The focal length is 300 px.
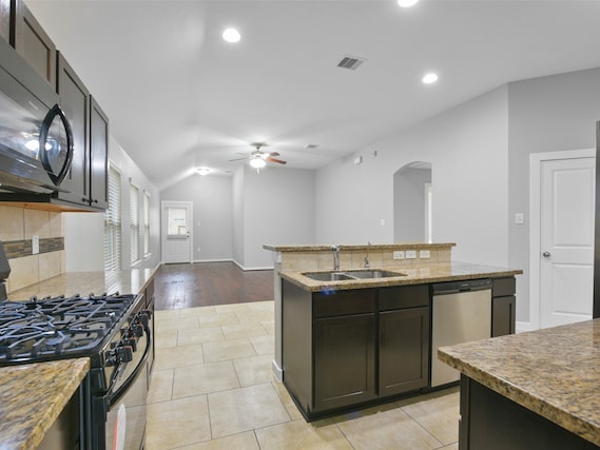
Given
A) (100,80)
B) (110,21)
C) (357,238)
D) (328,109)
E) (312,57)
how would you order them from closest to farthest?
1. (110,21)
2. (100,80)
3. (312,57)
4. (328,109)
5. (357,238)

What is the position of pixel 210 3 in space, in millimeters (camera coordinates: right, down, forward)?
(-680, -1676, 2288)

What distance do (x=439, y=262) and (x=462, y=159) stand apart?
2018mm

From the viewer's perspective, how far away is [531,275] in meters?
3.65

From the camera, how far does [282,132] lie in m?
5.39

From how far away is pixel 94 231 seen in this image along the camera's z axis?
2.85 m

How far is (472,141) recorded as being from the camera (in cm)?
414

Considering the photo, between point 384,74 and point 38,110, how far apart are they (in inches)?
128

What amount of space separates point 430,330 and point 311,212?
6972 mm

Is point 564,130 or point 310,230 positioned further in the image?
point 310,230

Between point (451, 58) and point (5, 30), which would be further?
point (451, 58)

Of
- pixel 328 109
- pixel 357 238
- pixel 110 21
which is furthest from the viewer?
pixel 357 238

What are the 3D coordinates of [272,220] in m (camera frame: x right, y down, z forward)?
(-0.79, -0.12, 8.63)

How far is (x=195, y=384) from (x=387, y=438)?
1.49 m

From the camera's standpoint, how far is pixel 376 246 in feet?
8.88

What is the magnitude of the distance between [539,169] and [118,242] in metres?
5.54

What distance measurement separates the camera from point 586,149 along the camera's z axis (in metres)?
3.41

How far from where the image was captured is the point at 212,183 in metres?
10.2

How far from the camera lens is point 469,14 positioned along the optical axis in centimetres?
248

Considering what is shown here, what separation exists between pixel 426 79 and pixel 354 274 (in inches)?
100

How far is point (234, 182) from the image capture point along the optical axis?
993cm

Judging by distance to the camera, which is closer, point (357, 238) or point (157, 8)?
point (157, 8)

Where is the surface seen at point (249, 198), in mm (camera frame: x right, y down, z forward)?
(-1402, -728, 8357)
